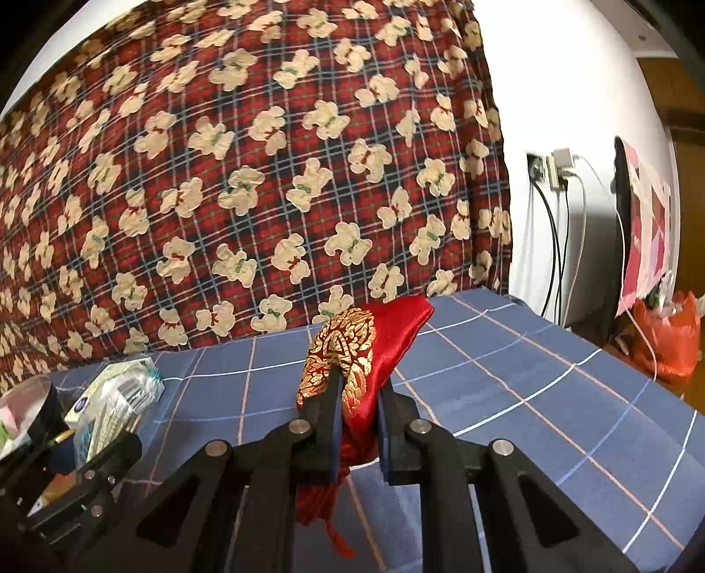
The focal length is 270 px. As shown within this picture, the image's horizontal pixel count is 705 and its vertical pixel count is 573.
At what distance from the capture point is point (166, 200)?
0.314 meters

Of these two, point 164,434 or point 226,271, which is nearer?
point 164,434

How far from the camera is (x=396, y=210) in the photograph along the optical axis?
430 mm

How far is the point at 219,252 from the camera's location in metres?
0.377

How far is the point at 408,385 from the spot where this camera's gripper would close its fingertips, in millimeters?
167

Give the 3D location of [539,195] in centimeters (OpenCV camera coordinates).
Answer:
(45.0, -26.6, 51.1)

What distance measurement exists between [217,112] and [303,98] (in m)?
0.137

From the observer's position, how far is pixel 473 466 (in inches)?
2.41

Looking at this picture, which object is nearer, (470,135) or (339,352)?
(339,352)

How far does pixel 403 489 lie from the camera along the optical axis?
15.9 cm

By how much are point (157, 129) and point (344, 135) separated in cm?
30.3

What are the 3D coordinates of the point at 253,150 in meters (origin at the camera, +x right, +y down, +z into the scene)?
(-0.153, -0.228, 0.338)

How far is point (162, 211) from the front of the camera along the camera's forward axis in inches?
12.51

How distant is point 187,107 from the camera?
0.875 feet

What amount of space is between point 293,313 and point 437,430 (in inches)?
15.72

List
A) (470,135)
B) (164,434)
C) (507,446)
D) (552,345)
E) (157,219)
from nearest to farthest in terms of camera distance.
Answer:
(507,446) → (164,434) → (552,345) → (157,219) → (470,135)

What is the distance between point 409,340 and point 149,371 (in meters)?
0.329

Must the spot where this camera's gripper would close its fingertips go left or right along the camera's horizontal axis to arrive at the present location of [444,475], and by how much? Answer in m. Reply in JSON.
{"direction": "right", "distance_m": 0.020}

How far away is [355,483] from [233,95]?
0.505m

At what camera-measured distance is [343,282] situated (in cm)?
45.4

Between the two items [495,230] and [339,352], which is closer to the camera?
[339,352]

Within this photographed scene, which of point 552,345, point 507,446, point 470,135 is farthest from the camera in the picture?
point 470,135

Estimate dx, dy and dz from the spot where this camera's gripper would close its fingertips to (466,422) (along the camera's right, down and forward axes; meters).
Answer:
(0.098, 0.070, 0.083)

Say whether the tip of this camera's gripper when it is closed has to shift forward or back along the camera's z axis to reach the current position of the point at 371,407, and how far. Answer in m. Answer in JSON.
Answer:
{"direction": "back", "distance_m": 0.036}

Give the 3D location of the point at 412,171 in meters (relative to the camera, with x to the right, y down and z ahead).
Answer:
(0.096, -0.226, 0.417)

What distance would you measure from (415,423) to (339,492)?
0.136m

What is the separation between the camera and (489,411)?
0.217m
